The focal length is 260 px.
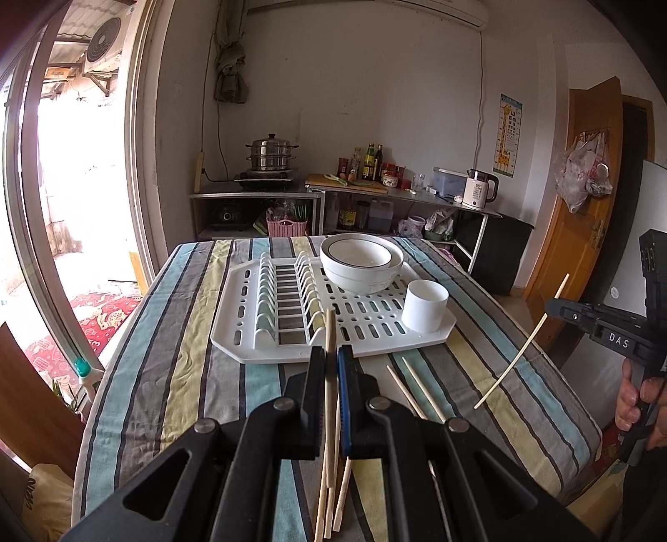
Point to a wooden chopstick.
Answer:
[330,333]

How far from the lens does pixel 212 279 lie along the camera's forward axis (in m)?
0.491

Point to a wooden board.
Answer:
(29, 400)

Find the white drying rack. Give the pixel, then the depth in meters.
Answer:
(367, 337), 0.376 meters

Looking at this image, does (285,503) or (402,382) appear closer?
(285,503)

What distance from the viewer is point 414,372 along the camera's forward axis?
12.77 inches

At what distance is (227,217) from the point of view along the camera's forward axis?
4.629 feet

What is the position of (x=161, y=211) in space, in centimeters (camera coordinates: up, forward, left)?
(35.6, 99.1, 79.4)

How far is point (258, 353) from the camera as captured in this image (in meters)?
0.325

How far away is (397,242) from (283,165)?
959 mm

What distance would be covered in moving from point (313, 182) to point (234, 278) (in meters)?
0.938

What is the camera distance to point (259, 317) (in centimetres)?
35.3

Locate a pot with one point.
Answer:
(271, 156)

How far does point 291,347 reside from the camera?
0.344 metres

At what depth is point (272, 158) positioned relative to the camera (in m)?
1.293

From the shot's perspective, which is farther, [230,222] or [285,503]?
[230,222]

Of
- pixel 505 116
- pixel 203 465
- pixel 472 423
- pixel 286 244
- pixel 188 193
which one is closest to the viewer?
pixel 203 465

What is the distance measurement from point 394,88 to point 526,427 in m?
1.882

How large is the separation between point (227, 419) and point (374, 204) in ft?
5.215

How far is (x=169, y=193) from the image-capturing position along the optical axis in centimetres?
102.3

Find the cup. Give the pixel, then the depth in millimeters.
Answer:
(425, 310), 366 millimeters

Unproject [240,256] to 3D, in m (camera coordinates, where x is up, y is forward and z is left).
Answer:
(0.071, 0.578, 0.209)

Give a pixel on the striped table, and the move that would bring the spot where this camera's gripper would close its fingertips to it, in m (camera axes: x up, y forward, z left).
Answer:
[175,367], offset (-0.076, 0.165, 0.212)
